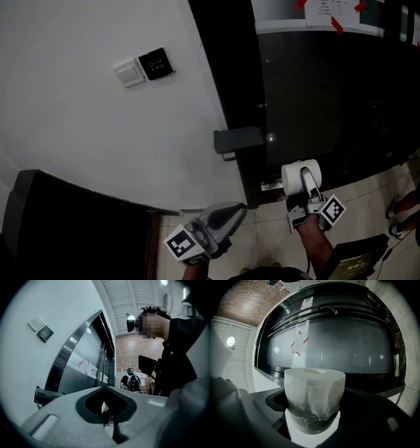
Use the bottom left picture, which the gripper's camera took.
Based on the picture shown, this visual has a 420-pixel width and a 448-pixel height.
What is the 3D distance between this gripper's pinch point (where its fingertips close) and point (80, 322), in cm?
74.0

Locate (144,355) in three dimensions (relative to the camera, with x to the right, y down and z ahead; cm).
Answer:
(234.3, -44.7, 249.2)

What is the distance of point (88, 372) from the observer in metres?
0.85

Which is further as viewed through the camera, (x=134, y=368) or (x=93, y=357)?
(x=134, y=368)

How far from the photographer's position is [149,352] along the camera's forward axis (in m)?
2.45

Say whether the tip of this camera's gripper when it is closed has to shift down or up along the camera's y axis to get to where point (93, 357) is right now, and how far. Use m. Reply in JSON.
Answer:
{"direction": "up", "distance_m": 0.174}

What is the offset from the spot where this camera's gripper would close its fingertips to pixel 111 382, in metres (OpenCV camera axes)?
(0.225, 0.719, 1.804)

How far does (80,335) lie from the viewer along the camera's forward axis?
43.0 centimetres

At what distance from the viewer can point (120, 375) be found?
6.769 ft

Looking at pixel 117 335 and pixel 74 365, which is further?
pixel 117 335

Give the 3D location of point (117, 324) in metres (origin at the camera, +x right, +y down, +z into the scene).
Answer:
(1.050, -3.356, 3.635)

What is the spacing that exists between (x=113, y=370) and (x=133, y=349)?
6.757 ft

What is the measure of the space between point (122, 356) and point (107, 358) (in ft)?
4.29

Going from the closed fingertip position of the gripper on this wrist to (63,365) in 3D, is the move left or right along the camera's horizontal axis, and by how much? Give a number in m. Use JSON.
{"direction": "left", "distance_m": 0.290}

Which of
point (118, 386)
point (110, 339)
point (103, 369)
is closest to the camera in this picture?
point (103, 369)

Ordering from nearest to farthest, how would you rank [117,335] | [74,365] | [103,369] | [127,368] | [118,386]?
[74,365] → [103,369] → [118,386] → [127,368] → [117,335]

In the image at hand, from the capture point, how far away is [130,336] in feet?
12.02

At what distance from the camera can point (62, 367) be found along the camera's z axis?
0.27m

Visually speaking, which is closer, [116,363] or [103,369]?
[103,369]

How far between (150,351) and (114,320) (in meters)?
3.46

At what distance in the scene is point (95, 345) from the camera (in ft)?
3.80

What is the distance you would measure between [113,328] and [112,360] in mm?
3159

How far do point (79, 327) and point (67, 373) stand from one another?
0.52 m

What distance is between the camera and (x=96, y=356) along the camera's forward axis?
1.21 m

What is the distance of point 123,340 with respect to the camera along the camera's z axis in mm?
3696

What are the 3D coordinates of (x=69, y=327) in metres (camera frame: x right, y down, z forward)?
(-0.337, -0.330, 0.341)

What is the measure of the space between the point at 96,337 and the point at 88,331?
36.4 cm
